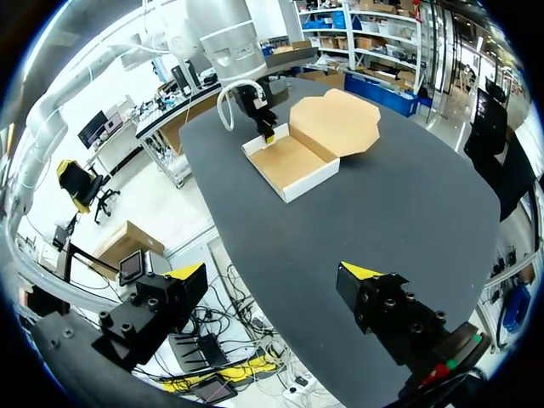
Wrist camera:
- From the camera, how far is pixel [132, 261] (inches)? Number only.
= 32.6
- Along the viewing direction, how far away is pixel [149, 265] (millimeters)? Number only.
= 826
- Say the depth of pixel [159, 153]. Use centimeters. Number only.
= 206.1
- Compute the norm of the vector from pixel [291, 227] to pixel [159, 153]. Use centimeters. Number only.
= 249.6
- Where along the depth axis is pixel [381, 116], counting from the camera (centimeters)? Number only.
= 48.1
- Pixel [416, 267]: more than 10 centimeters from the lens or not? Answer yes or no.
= yes
